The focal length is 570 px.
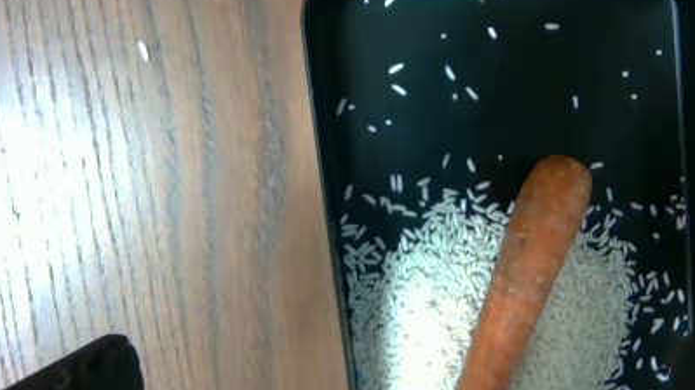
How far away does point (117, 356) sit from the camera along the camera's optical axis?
0.098 m

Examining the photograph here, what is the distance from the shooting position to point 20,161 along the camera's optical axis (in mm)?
212

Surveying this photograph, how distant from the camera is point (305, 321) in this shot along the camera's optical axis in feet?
0.779

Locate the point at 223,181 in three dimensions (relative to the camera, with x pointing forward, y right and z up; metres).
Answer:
(0.225, -0.047, 0.005)

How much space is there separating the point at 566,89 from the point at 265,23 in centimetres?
13.1

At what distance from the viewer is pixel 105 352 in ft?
0.312

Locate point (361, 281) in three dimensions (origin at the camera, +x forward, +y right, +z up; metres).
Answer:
(0.236, 0.006, -0.035)

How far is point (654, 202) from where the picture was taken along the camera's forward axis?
0.254 meters

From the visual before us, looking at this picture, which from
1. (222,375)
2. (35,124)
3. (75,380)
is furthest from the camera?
(222,375)

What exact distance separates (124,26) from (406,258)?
140 mm

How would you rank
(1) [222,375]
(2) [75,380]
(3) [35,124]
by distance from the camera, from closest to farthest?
(2) [75,380]
(3) [35,124]
(1) [222,375]

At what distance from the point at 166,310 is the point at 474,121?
144 millimetres

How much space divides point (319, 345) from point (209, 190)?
7.8 centimetres

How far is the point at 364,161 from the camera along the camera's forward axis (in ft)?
0.751

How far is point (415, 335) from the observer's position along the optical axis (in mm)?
243

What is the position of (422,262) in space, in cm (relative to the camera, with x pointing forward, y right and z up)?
(23.8, 3.2, -2.8)

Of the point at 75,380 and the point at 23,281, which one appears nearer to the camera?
the point at 75,380

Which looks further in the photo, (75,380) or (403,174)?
(403,174)

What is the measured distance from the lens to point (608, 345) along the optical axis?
26.0cm

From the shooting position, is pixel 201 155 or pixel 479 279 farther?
pixel 479 279

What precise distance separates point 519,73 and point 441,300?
0.102m

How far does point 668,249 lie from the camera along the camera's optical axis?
0.258 metres

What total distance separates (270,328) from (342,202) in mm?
58
